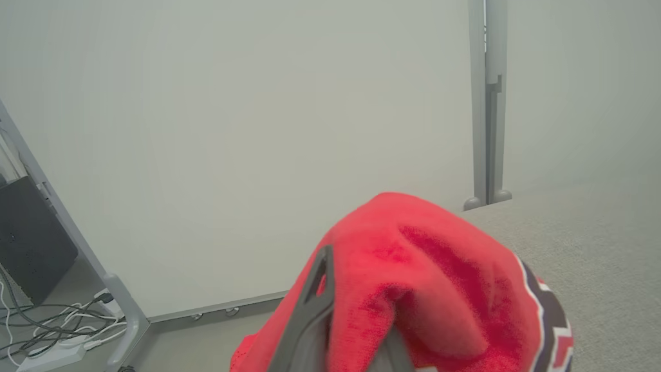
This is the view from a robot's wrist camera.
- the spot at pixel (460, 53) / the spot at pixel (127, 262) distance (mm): 912
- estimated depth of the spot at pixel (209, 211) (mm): 748
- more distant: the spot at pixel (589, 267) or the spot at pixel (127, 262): spot at pixel (127, 262)
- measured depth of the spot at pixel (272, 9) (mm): 620
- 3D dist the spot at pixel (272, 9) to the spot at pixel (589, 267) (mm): 629
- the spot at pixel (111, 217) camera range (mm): 746
